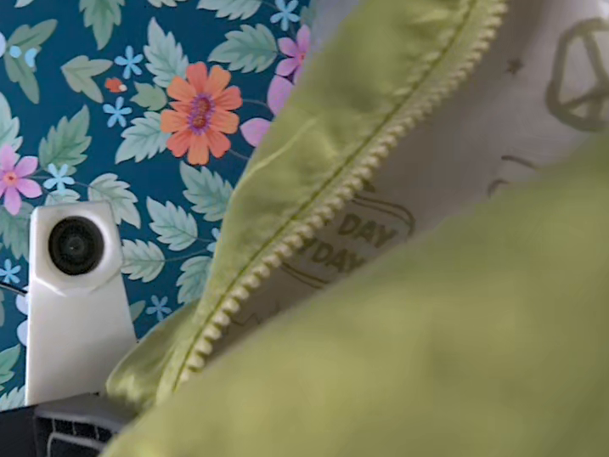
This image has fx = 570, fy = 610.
Find the depth of the surface at column 47, row 238.
8.1 inches.

Find the depth of the surface at column 174, row 200.
25.0 inches.

Find the depth of the surface at column 68, row 78.
22.3 inches.

Find the depth of the surface at column 24, row 229.
22.2 inches.

Find the depth of the surface at column 109, row 121.
23.3 inches.

Find the depth of the surface at column 464, row 72.
6.0 inches.

What's the distance from my viewpoint to the surface at column 50, row 343?
8.2 inches.

